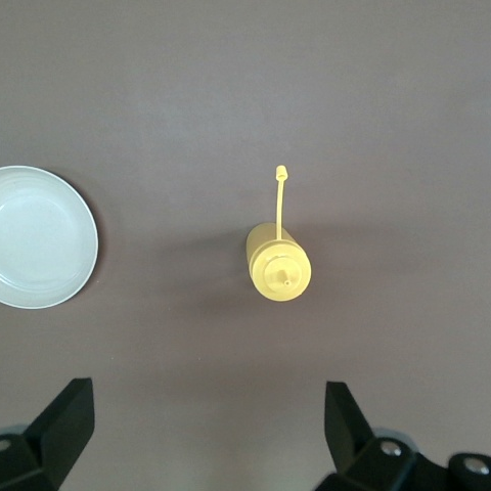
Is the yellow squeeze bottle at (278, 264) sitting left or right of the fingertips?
right
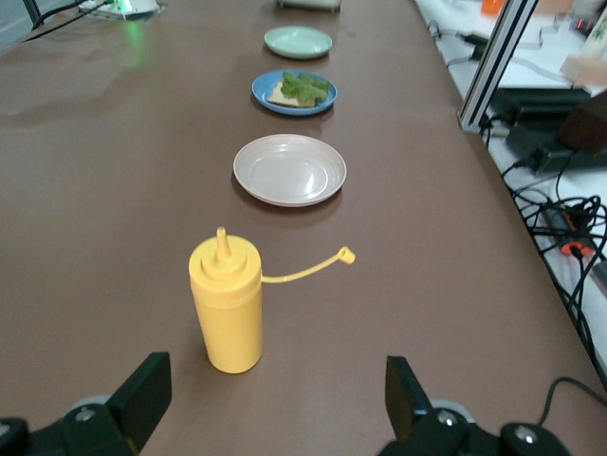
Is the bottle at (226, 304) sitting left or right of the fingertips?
left
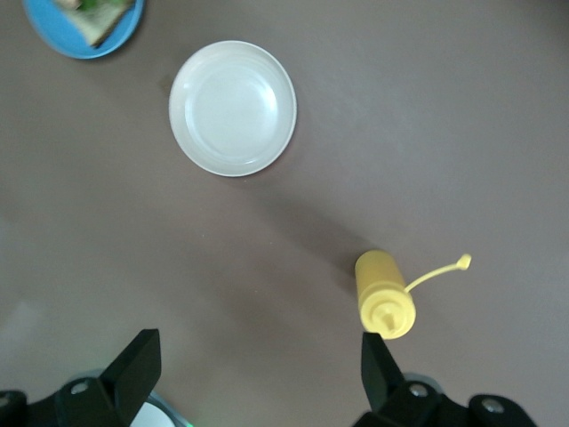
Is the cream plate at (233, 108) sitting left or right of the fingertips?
left
